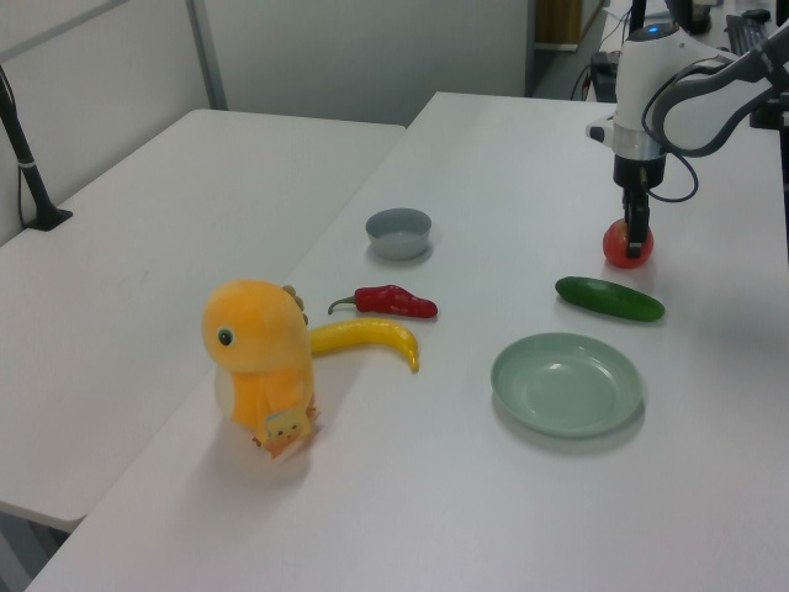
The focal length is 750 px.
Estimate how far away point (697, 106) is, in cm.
93.9
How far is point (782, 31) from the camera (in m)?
0.876
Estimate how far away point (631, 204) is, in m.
1.160
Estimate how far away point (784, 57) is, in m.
0.875
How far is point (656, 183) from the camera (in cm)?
114.0
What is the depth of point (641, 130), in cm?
108.2
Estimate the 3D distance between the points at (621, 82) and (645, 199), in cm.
18.9
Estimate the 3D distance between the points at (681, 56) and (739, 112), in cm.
13.8
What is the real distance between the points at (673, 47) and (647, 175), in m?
0.193
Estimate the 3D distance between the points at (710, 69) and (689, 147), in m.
0.109
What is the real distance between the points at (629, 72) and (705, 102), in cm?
14.4
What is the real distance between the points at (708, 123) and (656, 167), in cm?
18.2
